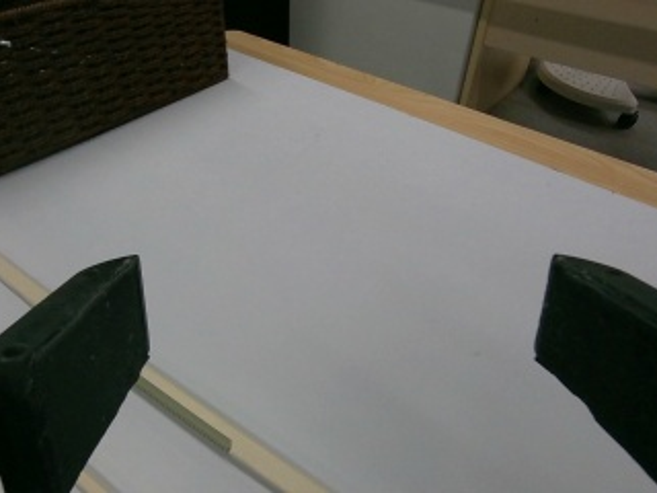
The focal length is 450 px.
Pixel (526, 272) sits 32 cm from the camera.
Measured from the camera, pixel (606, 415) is 8 cm away.
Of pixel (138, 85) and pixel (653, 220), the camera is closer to pixel (653, 220).
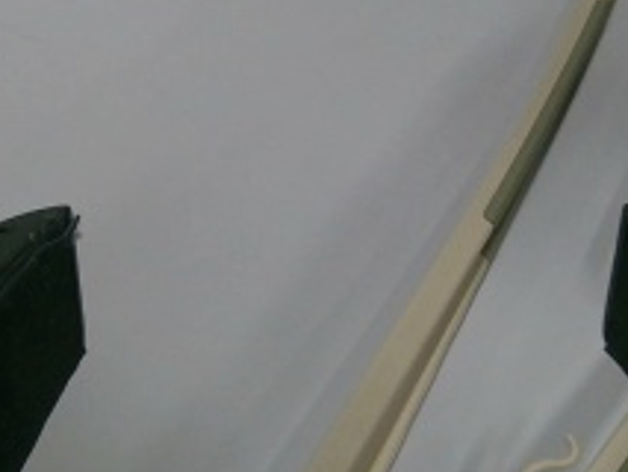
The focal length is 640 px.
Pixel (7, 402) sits 7 cm from the camera.
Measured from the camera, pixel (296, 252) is 24 cm away.
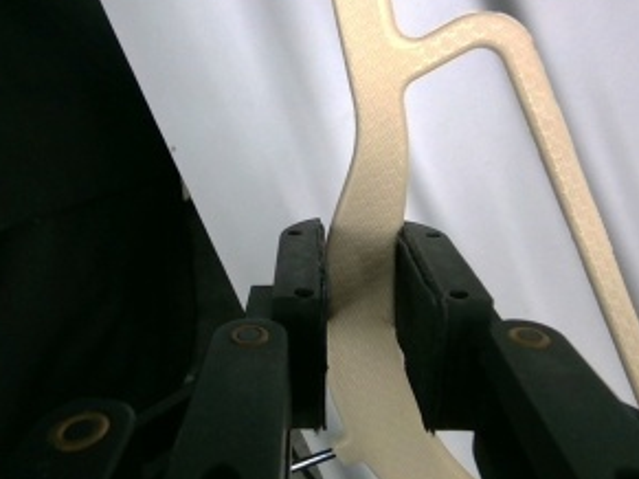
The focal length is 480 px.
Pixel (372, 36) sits 8 cm from the camera.
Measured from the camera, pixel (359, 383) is 9 cm away.
